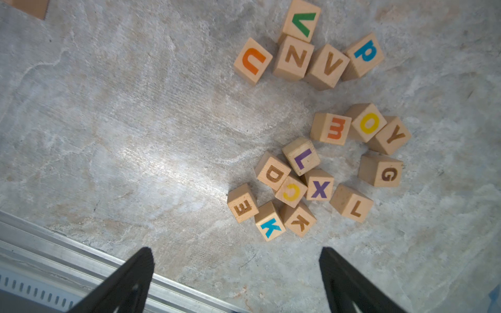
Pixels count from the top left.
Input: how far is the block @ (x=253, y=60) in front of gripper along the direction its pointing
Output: 5.4 in
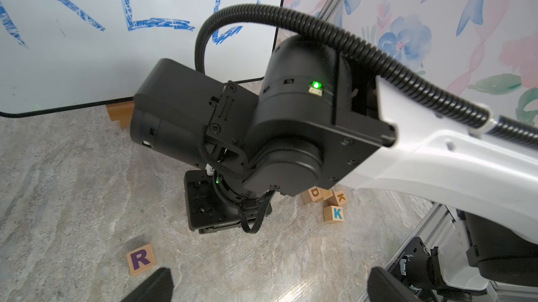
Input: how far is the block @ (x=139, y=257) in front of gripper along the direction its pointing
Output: 5.0 in
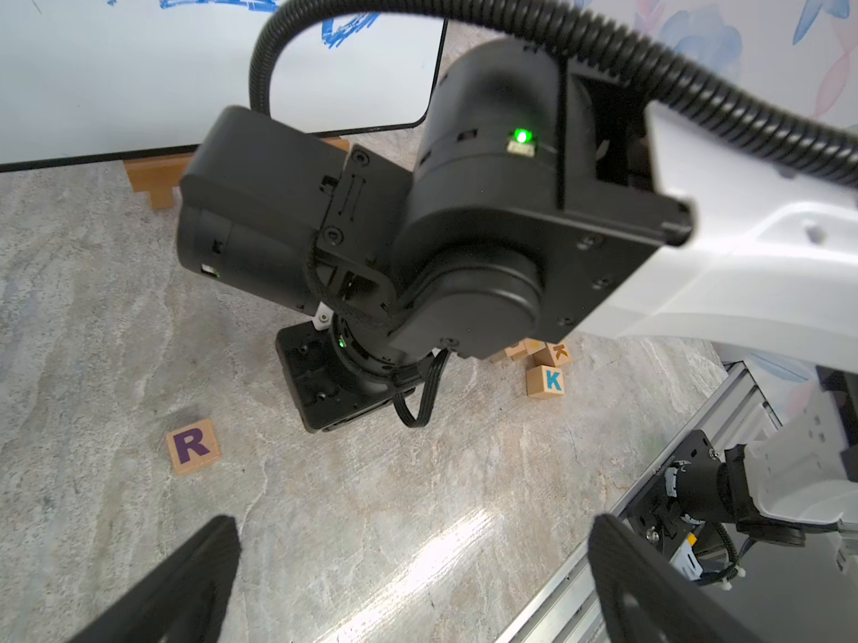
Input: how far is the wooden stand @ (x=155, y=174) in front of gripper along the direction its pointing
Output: 9.8 in
